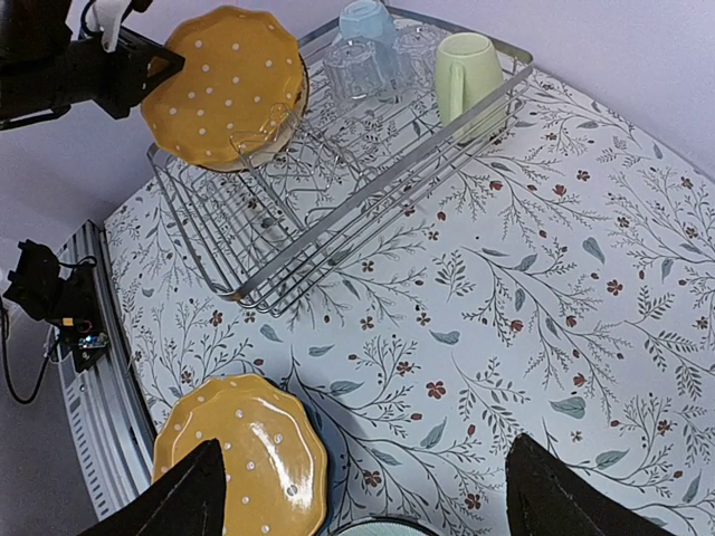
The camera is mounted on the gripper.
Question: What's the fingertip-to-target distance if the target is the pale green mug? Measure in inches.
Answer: About 14.3 inches

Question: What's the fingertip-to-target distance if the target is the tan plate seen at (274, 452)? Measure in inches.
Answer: About 9.5 inches

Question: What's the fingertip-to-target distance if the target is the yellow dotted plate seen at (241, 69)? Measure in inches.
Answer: About 16.9 inches

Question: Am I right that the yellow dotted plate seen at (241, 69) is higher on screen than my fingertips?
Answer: Yes

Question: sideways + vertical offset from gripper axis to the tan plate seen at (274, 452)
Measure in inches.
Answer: 2.9 inches to the left and 7.2 inches down

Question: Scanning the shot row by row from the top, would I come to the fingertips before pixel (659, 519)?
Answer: Yes

